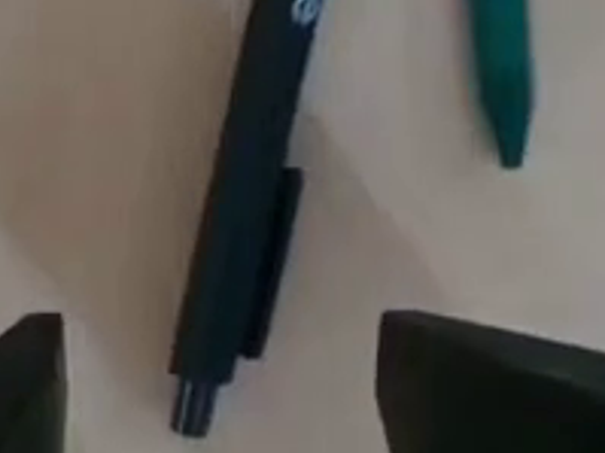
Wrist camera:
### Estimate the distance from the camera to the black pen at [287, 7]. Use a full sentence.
In this image, the depth of the black pen at [287, 7] is roughly 0.142 m.

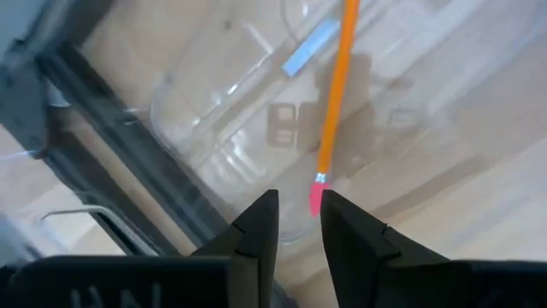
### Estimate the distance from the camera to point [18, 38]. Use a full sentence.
In this image, the depth of point [18, 38] is roughly 0.182 m.

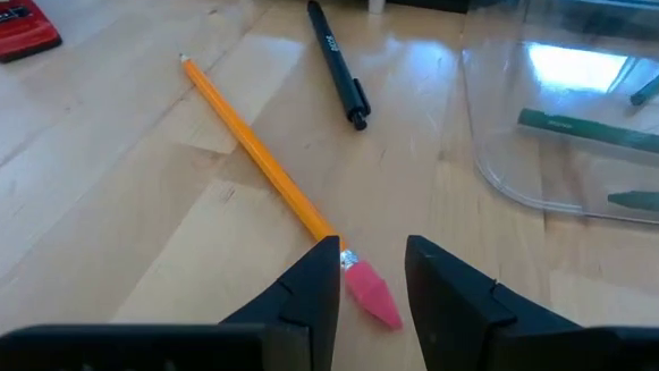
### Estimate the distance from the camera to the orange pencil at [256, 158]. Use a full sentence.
In this image, the depth of the orange pencil at [256, 158] is roughly 0.169 m.

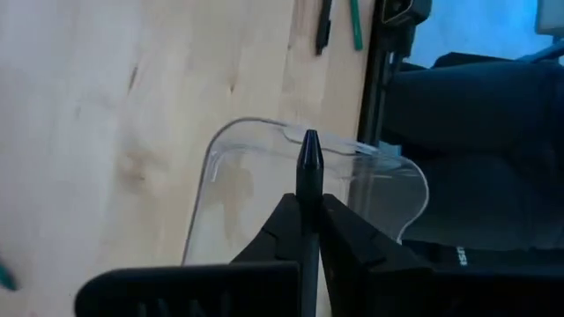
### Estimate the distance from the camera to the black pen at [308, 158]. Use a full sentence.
In this image, the depth of the black pen at [308, 158] is roughly 0.100 m.

